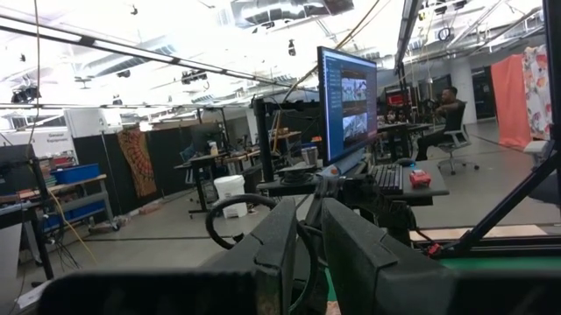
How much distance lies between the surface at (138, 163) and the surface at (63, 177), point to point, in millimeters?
1621
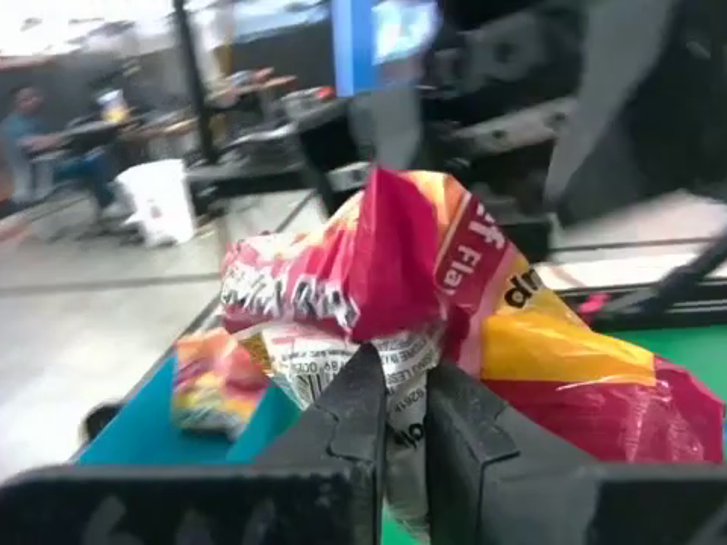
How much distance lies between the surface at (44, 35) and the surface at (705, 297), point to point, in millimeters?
5299
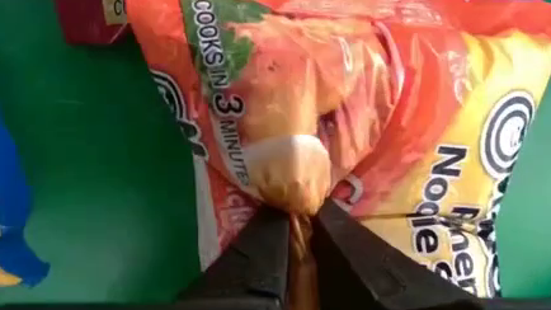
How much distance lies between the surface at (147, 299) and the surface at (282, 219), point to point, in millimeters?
61
